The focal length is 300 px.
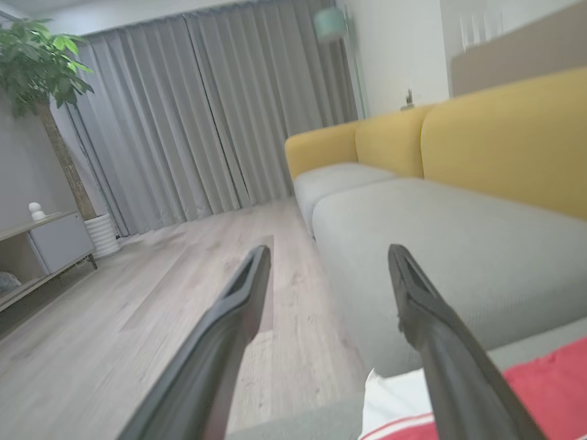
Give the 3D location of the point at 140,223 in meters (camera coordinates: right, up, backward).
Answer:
(-1.666, -0.042, -3.471)

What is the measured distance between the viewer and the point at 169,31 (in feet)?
10.136

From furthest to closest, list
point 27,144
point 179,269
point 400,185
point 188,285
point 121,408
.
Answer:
point 27,144
point 179,269
point 188,285
point 400,185
point 121,408

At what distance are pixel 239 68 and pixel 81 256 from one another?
226.5 centimetres

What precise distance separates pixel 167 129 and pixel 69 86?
3.131 ft

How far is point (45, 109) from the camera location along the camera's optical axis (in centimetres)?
253.7

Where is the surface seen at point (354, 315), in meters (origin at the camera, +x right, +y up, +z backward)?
(0.136, -0.215, -0.650)

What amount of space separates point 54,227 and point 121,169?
1.347 metres

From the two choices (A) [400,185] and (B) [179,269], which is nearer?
(A) [400,185]

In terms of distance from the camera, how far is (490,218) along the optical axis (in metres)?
0.681

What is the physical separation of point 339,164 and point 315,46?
158.1 cm

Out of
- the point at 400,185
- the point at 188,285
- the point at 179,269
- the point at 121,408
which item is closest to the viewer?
the point at 121,408

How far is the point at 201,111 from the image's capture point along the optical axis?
3271 millimetres

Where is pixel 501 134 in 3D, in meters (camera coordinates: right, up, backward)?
(0.650, 0.273, -0.871)

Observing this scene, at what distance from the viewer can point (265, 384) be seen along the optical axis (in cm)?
85.1

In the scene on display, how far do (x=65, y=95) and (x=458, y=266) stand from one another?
9.720ft

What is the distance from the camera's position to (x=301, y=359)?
2.985 ft

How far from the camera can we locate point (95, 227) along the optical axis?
2.695 meters

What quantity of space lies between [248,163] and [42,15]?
2290 mm

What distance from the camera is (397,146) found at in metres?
1.664

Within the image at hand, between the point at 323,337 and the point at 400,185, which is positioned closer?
the point at 323,337

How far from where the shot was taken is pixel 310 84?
10.763 feet
